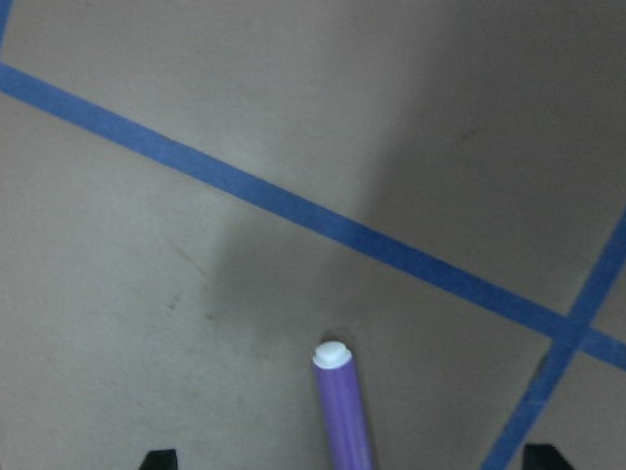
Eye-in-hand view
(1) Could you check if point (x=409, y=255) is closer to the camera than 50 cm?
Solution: yes
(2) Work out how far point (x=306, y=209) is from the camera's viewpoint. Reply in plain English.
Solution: Looks like 20.4 cm.
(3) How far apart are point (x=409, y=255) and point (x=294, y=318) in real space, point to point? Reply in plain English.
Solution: Roughly 4.9 cm in a straight line.
